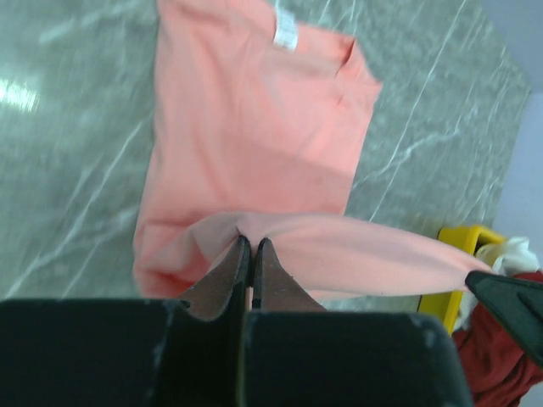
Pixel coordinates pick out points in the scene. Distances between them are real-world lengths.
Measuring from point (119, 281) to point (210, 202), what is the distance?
98 millimetres

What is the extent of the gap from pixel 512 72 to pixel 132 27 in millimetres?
692

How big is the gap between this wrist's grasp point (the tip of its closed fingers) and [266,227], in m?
0.009

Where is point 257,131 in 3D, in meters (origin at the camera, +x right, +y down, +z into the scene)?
(-0.012, -0.069, 0.312)

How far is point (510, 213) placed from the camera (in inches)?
27.28

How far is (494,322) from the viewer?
1.580 ft

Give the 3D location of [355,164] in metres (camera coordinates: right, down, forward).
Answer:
(0.102, -0.050, 0.401)

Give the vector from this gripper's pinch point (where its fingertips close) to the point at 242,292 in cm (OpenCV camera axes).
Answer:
(-0.1, 0.5, -6.4)

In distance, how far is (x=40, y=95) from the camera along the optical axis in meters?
0.21

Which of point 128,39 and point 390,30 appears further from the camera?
point 390,30

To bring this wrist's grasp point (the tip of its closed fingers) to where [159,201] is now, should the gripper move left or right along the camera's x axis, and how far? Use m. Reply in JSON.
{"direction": "left", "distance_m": 0.083}

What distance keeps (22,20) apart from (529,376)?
700 millimetres

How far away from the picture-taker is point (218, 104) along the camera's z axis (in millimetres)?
284

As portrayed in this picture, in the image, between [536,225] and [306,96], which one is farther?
[536,225]

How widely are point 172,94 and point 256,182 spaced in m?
0.11

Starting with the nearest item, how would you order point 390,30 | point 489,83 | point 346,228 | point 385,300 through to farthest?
1. point 346,228
2. point 390,30
3. point 385,300
4. point 489,83

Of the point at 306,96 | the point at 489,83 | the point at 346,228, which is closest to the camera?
the point at 346,228

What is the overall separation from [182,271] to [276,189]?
12.5 centimetres

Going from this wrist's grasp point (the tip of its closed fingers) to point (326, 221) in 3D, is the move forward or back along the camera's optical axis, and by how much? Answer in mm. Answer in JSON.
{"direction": "forward", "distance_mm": 35}

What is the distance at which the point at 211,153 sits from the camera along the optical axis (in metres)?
0.29

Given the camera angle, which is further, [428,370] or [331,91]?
[331,91]

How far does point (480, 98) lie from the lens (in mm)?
570

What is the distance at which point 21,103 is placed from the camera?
0.21 meters

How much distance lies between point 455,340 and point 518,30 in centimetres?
52.2

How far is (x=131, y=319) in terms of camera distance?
33 millimetres

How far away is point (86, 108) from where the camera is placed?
0.23m

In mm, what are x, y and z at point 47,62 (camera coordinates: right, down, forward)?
(-145, -94, 215)
